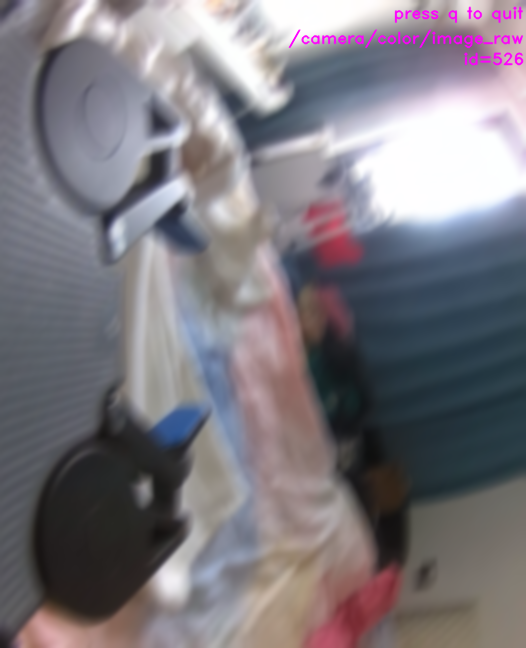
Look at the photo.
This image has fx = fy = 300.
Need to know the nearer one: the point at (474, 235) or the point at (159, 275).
That would be the point at (159, 275).
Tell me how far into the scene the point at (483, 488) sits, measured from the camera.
Roughly 148 cm.
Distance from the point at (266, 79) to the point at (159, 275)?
~153 cm
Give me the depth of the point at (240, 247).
About 60 cm.
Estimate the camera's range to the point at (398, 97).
I'd estimate 142 cm.
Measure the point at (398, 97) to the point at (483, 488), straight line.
Around 272 cm.
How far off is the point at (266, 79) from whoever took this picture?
Maybe 121 cm.
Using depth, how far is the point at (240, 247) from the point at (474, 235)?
148 cm or so.
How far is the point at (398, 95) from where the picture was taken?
That's 142 cm.
